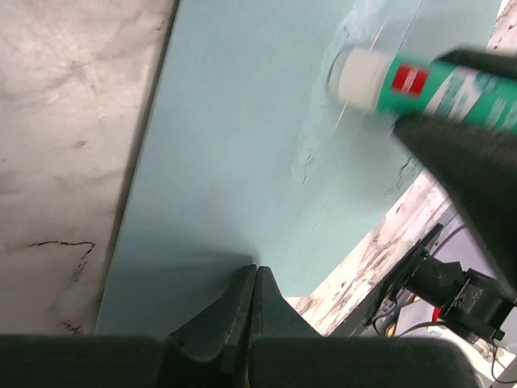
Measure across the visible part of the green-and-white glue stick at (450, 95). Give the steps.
Real size: about 1.6 cm
Edge pixels: (447, 118), (456, 66)
Size in the image = sqrt((456 - 447)^2 + (118 - 66)^2) = 53 px
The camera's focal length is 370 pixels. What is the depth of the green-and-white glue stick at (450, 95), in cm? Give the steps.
Depth = focal length * real size / size in the image = 370 * 1.6 / 53 = 11.2 cm
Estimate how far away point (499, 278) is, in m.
0.13
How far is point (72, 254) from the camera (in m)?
0.08
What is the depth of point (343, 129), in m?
0.15
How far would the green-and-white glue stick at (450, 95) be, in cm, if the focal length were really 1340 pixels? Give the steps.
Depth = focal length * real size / size in the image = 1340 * 1.6 / 53 = 40.5 cm
